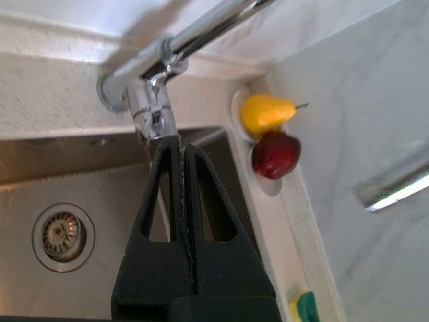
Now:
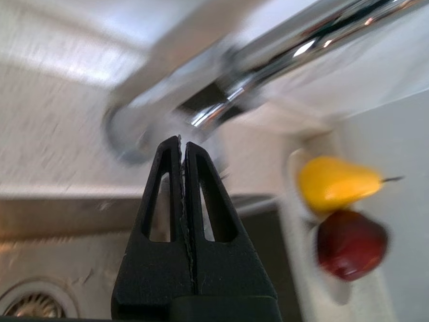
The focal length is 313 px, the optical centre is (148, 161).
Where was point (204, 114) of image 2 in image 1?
[155, 77]
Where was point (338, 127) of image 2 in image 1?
[271, 70]
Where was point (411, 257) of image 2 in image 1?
[319, 159]
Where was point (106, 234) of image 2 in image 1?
[104, 169]
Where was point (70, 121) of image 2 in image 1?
[78, 89]
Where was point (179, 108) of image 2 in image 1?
[142, 75]
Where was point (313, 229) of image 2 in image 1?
[252, 147]
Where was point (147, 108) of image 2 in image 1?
[124, 76]
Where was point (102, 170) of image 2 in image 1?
[101, 117]
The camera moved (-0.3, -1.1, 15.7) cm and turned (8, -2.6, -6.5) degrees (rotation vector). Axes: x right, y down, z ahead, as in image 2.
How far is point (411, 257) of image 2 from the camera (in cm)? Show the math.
In image 1: (319, 159)
Lens distortion: small
Corrected for the turn = (319, 159) rotated by (-8, 2.6, 6.5) degrees = (337, 225)
Parallax in x = 337 - 411 = -74 px
Pixels from centre = 337 - 148 = 189 px
Depth = (focal length × move right - pixels from centre × move ahead) / parallax = (313 × (-0.3) - 189 × 15.7) / (-74) = (-93.9 - 2967.3) / (-74) = -3061.2 / (-74) = 41.4 cm
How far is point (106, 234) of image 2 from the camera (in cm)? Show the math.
In image 1: (104, 169)
Lens distortion: small
Corrected for the turn = (104, 169) rotated by (-8, 2.6, 6.5) degrees = (115, 209)
Parallax in y = 209 - 234 = -25 px
Pixels from centre = 209 - 161 = 48 px
Depth = (focal length × move down - pixels from centre × move ahead) / parallax = (313 × (-1.1) - 48 × 15.7) / (-25) = (-344.3 - 753.6) / (-25) = -1097.9 / (-25) = 43.9 cm
